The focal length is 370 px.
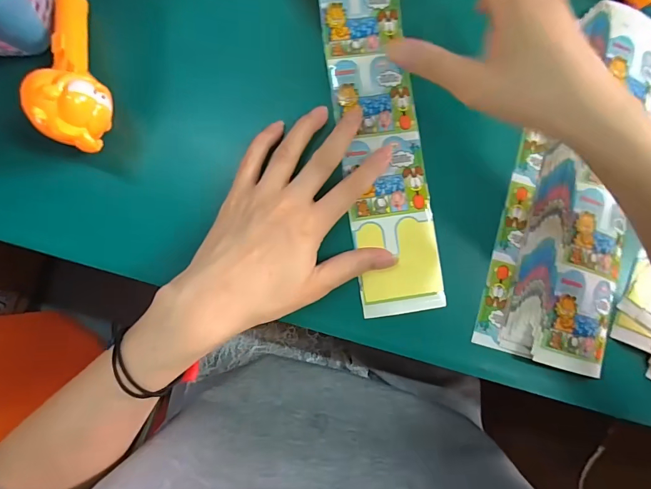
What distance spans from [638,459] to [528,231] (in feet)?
1.842

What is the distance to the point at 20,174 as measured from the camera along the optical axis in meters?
0.283

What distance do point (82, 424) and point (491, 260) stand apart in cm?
30.4

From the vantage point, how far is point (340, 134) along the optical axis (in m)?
0.269

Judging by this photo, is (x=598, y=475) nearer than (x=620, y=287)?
No

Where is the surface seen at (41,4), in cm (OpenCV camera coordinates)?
(-18.8, -16.0, 25.1)

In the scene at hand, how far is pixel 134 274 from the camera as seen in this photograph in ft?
0.899

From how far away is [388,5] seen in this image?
0.941 feet

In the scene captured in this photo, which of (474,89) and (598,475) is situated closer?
(474,89)

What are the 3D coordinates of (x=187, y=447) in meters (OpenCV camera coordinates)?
(-0.108, 0.160, 0.294)

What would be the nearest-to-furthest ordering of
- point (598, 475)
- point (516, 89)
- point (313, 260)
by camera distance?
point (516, 89)
point (313, 260)
point (598, 475)

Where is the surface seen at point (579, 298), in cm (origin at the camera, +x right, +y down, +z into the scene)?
(18.6, 3.9, 26.4)

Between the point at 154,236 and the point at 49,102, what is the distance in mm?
108

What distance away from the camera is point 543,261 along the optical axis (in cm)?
27.0

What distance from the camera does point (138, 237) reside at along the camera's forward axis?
0.289m

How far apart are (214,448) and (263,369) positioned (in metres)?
0.091

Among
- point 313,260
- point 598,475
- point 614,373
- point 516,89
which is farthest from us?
point 598,475

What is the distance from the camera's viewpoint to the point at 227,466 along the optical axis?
294mm

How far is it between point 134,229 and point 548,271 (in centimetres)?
31.4

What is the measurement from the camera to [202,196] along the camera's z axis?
12.63 inches

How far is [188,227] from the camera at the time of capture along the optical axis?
0.308m

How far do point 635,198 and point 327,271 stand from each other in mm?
180
